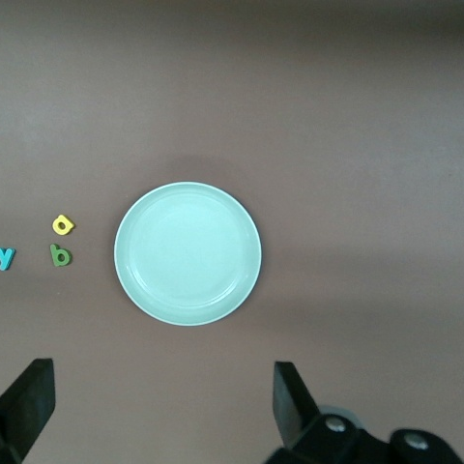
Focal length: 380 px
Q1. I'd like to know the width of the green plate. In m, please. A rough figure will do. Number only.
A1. 0.20

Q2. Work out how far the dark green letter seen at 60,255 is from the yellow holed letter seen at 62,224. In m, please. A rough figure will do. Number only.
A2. 0.05

